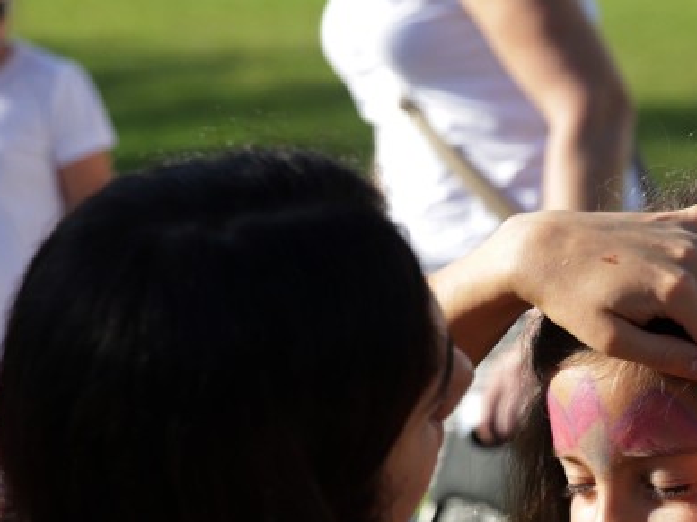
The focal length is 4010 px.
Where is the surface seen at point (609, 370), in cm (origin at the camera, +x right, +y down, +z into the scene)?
(24, 10, 372)

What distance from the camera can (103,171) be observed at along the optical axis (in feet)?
24.8

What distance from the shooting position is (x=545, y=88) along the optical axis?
5.65 m

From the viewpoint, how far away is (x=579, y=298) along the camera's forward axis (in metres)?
3.54

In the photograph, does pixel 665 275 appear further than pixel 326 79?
No

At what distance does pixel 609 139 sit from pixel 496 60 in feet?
1.44

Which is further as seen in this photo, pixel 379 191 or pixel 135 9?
pixel 135 9

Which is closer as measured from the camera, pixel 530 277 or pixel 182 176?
pixel 182 176

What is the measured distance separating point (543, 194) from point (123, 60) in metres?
20.3

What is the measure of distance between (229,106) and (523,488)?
1792 centimetres

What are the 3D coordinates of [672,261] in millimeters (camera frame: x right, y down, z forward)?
(275, 0, 3400)

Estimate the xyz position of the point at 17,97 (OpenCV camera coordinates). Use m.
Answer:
(-0.61, -0.30, 7.45)

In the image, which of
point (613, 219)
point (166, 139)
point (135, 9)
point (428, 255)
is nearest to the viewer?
point (613, 219)

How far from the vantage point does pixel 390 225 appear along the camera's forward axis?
2.90 meters

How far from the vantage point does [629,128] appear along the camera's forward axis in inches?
227

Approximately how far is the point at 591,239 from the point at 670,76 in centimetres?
2056

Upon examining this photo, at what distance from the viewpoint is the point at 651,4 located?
31.1m

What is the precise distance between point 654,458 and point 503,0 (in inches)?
84.4

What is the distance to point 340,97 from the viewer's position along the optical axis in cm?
2295

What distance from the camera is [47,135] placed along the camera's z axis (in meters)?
7.47

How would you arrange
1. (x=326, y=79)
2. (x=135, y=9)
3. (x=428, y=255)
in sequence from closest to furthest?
(x=428, y=255)
(x=326, y=79)
(x=135, y=9)

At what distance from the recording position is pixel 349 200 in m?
2.92

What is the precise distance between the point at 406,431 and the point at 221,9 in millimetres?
28659
